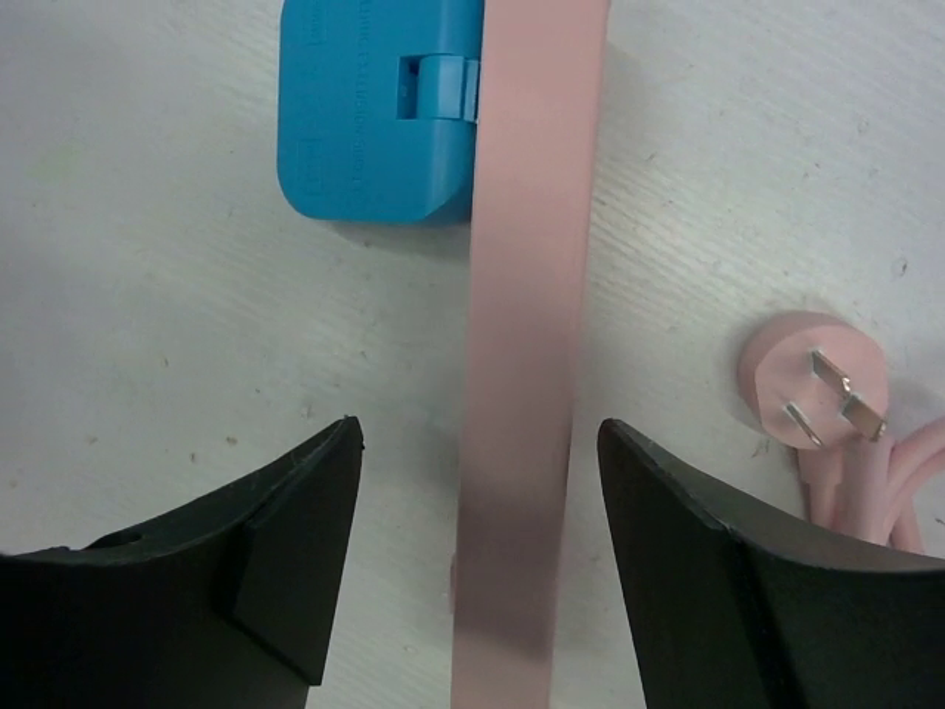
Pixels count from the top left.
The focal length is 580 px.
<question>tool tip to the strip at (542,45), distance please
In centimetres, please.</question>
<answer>9.1</answer>
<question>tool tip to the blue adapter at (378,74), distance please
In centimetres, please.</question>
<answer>9.2</answer>
